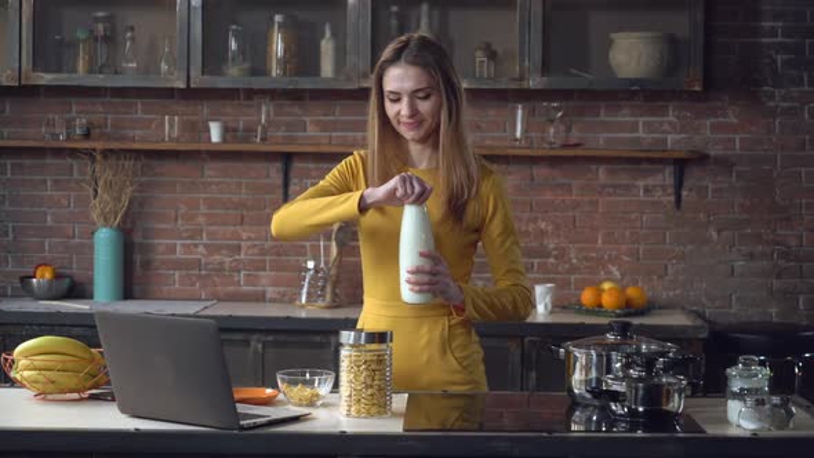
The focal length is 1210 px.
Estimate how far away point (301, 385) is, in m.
2.604
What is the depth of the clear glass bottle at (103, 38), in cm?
486.7
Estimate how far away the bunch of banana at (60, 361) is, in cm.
259.0
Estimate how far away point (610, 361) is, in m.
2.529
